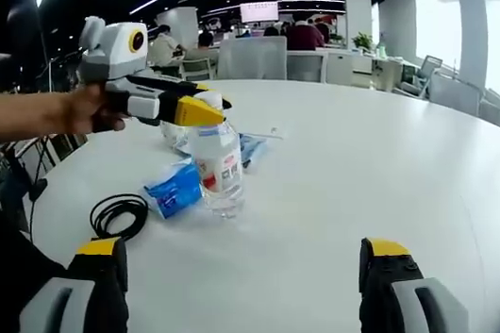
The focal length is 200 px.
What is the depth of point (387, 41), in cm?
338.6
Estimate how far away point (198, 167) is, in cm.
24.0
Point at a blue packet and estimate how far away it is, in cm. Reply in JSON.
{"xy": [173, 191], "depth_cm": 33.3}
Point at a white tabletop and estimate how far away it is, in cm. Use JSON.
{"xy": [344, 177], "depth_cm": 35.3}
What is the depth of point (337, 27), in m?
4.262
